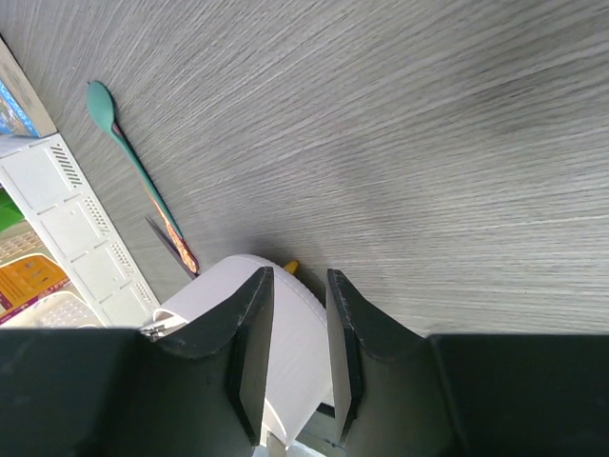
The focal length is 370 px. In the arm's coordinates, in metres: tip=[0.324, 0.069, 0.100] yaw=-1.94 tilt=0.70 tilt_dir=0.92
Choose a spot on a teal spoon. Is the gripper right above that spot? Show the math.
Teal spoon: pixel (100, 104)
Spot straight below the gripper: (400, 183)
Offset right in the picture ≈ -0.301 m
Offset up in the picture ≈ -0.025 m (measured parallel to the ground, though from here the point appears above the landing spot)
Picture right, in the arm's axes = (cos(yaw), sin(yaw)) = (cos(-1.94), sin(-1.94)) = (-0.361, -0.933)
Picture up, in the arm's axes = (-sin(yaw), cos(yaw)) = (0.933, -0.361)
Move = offset right · picture right + offset up · picture up = -0.301 · (-0.361, -0.933) + (-0.025) · (0.933, -0.361) = (0.085, 0.290) m
Target = tip + move = (0.324, 0.069) + (0.085, 0.290) = (0.409, 0.359) m
Distance to move = √(0.085² + 0.290²) = 0.302 m
Lined up (within 0.02 m)? 0.302 ≥ 0.02, so no
